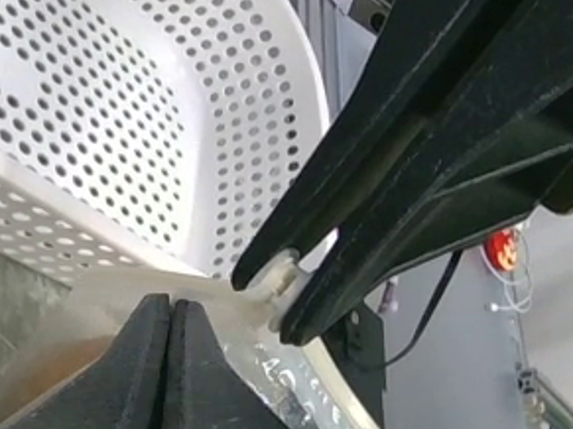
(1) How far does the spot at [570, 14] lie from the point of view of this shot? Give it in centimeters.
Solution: 13.7 cm.
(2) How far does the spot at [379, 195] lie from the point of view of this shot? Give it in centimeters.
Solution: 14.6 cm.
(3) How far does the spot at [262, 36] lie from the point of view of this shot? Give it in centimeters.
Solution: 49.9 cm.
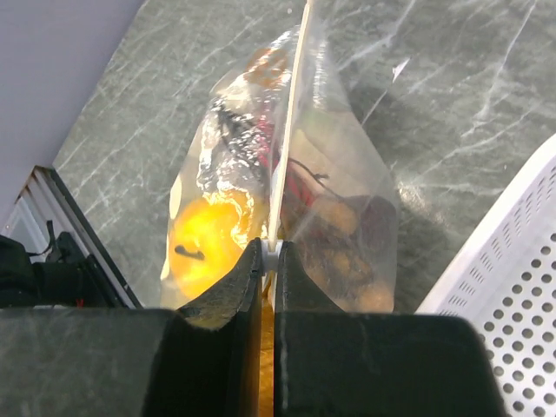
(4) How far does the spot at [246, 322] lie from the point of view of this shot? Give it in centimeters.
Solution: 6.9 cm.
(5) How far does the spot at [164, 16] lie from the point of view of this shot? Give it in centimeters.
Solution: 56.5 cm.
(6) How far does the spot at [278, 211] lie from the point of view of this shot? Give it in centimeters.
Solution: 14.9 cm.
